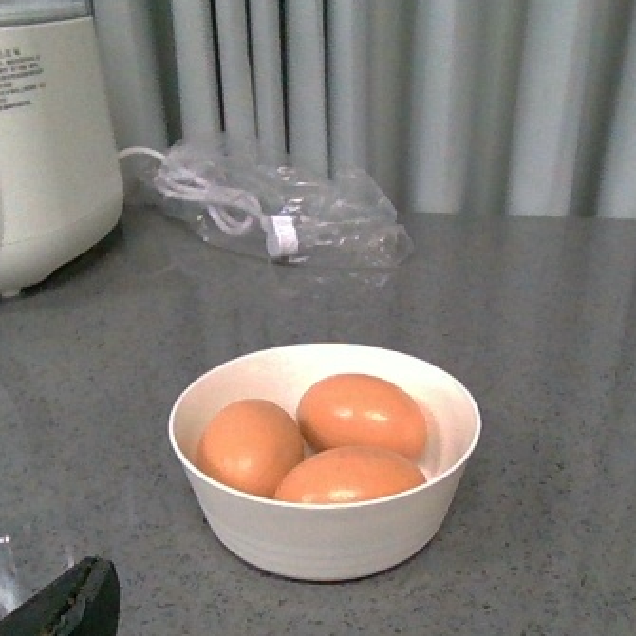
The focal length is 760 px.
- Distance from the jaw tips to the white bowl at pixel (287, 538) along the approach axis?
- 125 millimetres
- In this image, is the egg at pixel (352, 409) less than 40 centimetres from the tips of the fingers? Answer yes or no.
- yes
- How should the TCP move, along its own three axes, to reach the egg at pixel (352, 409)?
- left 8 millimetres, then down 84 millimetres, then forward 194 millimetres
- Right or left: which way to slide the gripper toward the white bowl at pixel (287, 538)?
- left
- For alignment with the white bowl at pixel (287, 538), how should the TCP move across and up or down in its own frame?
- left 30 millimetres, then down 95 millimetres
